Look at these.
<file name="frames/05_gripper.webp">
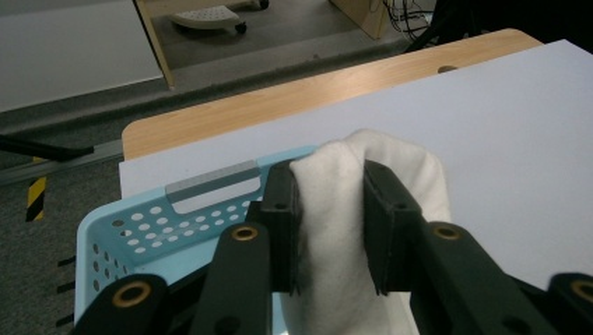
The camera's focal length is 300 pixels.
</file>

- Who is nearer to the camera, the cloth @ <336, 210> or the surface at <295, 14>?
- The cloth @ <336, 210>
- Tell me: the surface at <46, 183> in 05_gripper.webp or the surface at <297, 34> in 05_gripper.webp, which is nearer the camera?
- The surface at <46, 183> in 05_gripper.webp
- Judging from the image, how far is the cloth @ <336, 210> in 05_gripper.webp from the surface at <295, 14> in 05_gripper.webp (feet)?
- 6.6 ft
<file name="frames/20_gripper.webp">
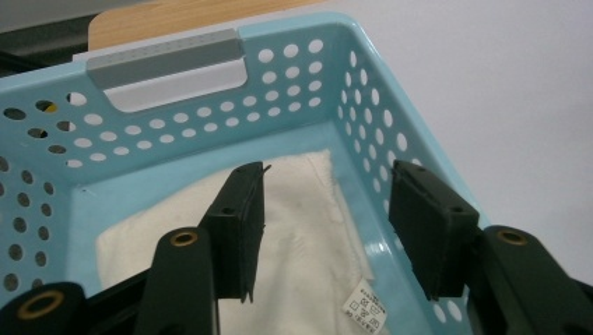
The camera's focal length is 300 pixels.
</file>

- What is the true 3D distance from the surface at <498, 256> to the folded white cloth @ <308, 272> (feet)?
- 0.4 ft
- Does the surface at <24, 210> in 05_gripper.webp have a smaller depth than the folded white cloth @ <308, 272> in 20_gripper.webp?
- No
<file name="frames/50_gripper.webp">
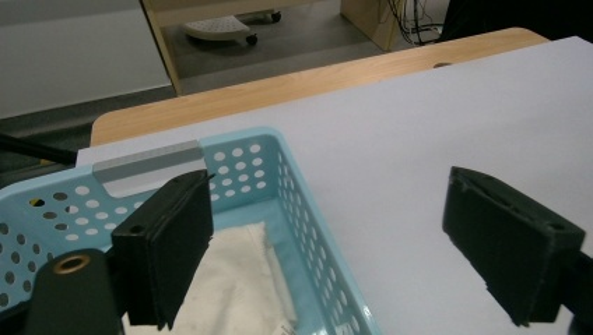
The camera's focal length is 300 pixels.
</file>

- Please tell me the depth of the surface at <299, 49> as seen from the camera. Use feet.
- 5.6 ft
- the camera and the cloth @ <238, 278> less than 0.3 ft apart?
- No
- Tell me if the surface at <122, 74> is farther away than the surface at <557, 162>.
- Yes
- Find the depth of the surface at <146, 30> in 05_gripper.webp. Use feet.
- 3.9 ft
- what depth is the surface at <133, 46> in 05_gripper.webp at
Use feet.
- 4.0 ft
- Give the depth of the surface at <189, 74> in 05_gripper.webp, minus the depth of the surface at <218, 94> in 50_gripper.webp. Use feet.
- 3.3 ft
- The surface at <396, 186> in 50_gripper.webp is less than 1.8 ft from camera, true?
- Yes
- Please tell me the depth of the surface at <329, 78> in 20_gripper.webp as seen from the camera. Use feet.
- 0.7 ft
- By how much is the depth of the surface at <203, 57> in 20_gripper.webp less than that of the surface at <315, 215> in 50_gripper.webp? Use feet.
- 0.1 ft
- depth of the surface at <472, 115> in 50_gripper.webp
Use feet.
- 1.3 ft
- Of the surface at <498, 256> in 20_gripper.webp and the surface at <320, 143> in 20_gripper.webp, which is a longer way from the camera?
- The surface at <320, 143> in 20_gripper.webp
